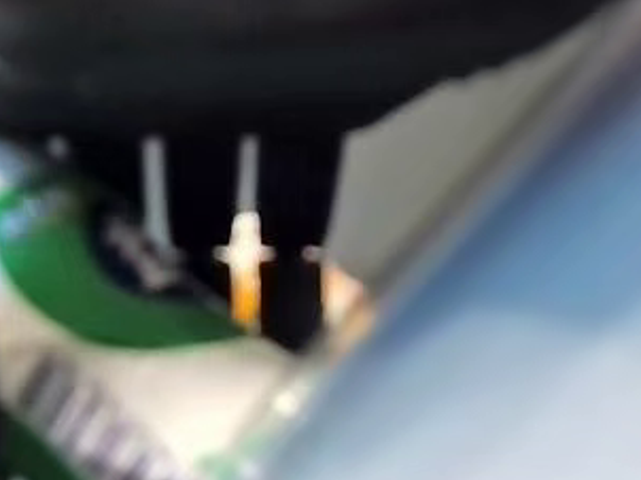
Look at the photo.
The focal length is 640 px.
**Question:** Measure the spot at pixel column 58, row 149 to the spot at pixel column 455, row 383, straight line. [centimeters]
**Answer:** 7.3 cm

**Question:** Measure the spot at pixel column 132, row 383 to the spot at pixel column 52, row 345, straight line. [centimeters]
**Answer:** 1.2 cm

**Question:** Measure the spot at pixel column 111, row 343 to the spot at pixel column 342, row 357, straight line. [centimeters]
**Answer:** 3.3 cm

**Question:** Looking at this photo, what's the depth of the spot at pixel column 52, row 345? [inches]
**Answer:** 3.1 in

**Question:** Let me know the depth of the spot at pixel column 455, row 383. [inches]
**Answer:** 2.6 in

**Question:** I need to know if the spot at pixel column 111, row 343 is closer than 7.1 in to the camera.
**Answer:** yes

